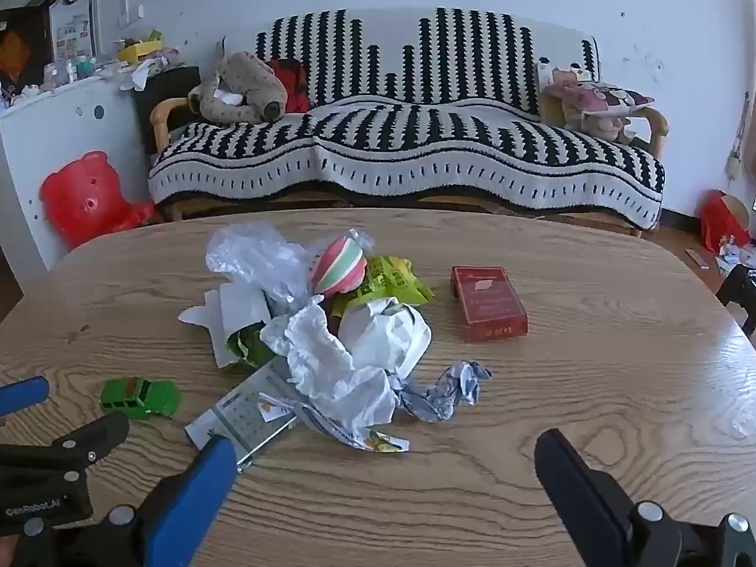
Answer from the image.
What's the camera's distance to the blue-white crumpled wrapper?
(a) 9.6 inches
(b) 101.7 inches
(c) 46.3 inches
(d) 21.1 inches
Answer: a
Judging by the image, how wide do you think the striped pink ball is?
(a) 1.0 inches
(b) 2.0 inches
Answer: b
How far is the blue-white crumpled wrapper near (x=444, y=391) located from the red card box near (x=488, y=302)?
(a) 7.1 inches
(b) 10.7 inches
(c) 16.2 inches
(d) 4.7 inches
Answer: d
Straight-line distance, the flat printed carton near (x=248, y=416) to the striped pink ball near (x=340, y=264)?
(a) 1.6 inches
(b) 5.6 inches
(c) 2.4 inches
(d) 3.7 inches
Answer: b
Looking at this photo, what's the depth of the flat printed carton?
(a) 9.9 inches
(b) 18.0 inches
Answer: a
